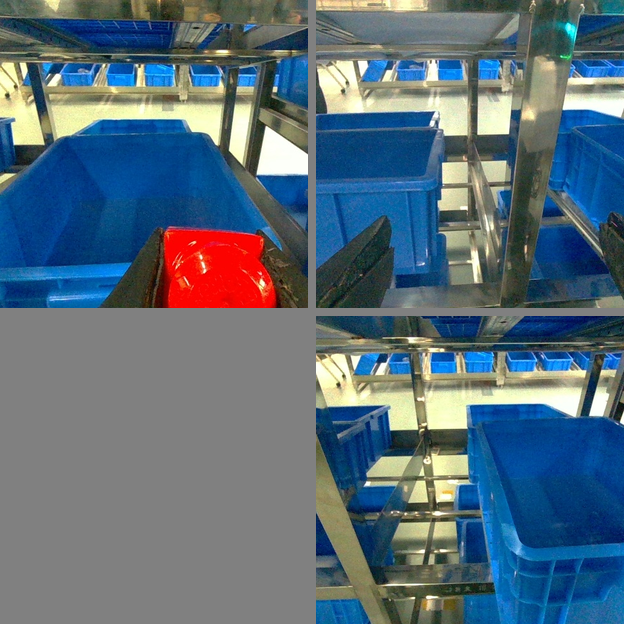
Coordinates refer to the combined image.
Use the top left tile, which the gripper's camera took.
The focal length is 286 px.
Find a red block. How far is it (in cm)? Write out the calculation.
Location: (216, 285)
Opposite edges: (163, 283), (274, 287)
Span in the image = √((274 − 163)² + (287 − 283)²) = 111 px
Physical span ≈ 2.8 cm
Depth = focal length × physical span / span in the image = 286 × 2.8 / 111 = 7.2 cm
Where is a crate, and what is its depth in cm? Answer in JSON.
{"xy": [125, 206], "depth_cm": 67.0}
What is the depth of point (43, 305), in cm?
25.2
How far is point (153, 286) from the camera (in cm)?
6.9
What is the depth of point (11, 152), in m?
1.086
